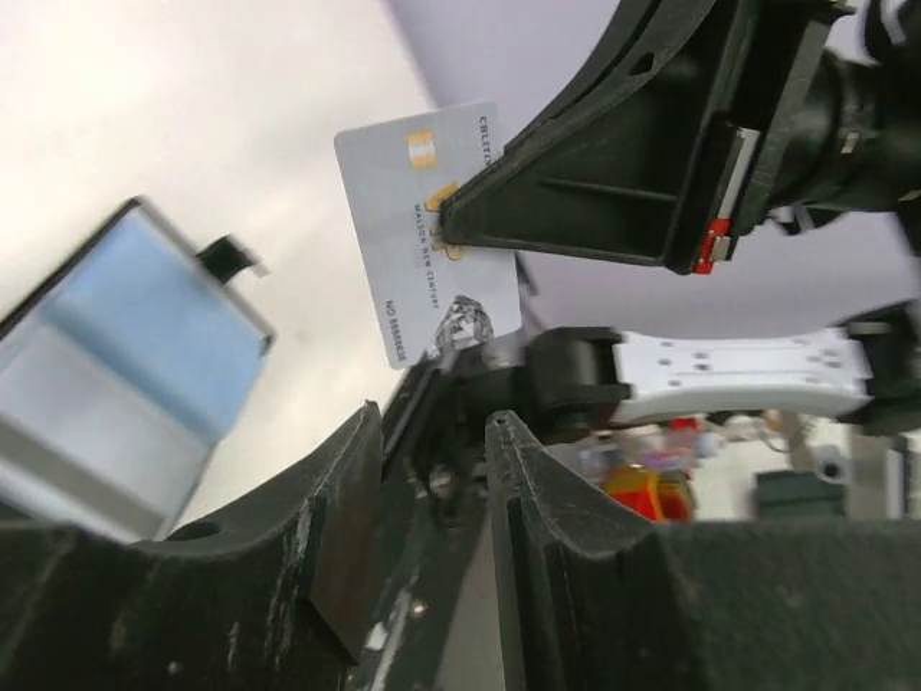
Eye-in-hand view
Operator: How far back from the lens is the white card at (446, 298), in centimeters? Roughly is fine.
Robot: Approximately 20cm.
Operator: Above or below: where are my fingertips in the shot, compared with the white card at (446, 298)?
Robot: Below.
